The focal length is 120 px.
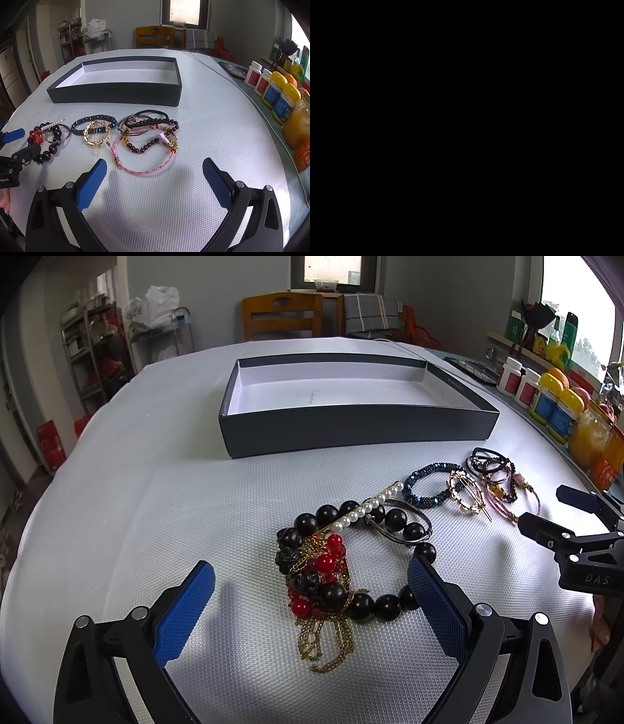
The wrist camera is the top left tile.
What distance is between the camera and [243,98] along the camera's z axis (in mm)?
238

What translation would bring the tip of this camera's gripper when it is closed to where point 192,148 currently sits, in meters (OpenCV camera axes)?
(0.048, -0.010, 0.014)

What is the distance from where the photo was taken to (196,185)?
0.111 meters

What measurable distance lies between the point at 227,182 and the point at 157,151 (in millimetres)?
91

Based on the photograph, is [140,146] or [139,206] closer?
[139,206]

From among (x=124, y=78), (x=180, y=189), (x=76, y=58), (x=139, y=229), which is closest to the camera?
(x=139, y=229)

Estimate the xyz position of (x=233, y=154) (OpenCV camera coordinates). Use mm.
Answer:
(111, 38, 135)

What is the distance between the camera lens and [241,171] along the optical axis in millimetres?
117

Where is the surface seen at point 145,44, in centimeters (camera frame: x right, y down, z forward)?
(-8.9, -88.8, 104.6)

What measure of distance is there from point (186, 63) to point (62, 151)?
0.431 meters

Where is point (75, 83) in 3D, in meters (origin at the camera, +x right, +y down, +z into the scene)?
(-0.223, -0.125, 0.271)

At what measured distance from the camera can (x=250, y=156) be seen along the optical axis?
0.428ft

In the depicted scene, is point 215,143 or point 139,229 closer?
point 139,229

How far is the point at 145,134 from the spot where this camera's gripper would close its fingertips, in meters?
0.041

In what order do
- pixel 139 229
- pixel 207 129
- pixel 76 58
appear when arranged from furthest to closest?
pixel 76 58 > pixel 207 129 > pixel 139 229

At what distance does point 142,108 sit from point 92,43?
1.487 meters

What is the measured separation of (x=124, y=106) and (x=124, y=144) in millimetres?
77

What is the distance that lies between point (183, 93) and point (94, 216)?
9.61 inches

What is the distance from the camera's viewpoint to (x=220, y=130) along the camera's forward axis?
0.540ft

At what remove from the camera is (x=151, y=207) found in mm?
97

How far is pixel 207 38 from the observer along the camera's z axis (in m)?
0.825

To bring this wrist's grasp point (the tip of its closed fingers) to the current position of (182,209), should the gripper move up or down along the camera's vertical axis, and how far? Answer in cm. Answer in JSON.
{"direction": "down", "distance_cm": 4.4}

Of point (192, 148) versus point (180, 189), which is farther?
point (192, 148)

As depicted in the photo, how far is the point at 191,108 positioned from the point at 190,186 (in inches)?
5.19

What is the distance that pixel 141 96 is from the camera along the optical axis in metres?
0.188

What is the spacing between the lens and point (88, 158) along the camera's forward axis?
0.130m

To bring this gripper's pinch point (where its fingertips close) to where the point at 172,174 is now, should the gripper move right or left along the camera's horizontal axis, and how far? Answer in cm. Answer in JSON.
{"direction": "right", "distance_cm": 1.9}
